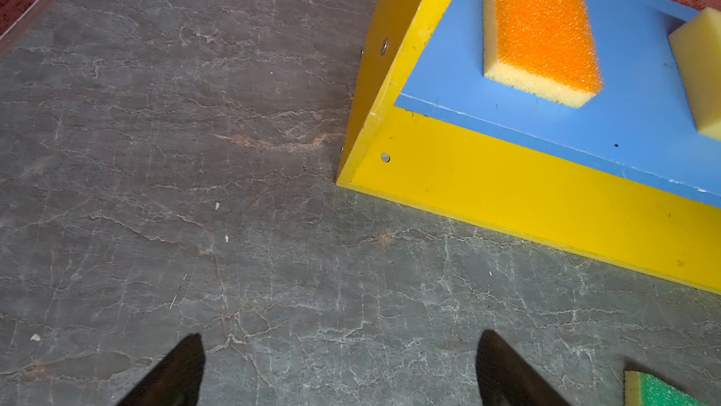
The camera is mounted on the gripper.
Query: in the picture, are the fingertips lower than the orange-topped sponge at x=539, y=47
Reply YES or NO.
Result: YES
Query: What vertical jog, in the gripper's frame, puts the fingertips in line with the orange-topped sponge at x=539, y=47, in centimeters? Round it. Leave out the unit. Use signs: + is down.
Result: -6
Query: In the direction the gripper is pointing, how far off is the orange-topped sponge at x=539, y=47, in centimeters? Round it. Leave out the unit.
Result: 15
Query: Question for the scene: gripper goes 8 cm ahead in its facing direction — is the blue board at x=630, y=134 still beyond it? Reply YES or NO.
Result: YES
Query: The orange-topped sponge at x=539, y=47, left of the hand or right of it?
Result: right
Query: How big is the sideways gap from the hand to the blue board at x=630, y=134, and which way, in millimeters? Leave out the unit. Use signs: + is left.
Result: -201
